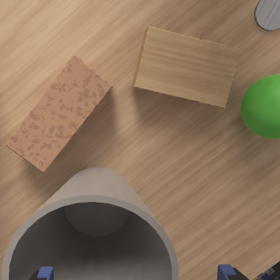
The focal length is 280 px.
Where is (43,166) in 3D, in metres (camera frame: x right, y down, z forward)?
(-0.058, 0.016, 0.161)

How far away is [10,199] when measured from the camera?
0.628 ft

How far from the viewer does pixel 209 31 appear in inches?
7.36

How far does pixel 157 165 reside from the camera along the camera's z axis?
0.199 metres

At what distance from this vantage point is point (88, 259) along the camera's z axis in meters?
0.177

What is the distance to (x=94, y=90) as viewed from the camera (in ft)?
0.515

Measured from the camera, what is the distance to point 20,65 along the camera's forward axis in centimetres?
17.6

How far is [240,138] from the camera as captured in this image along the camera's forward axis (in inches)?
7.99

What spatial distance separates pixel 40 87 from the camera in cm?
18.0
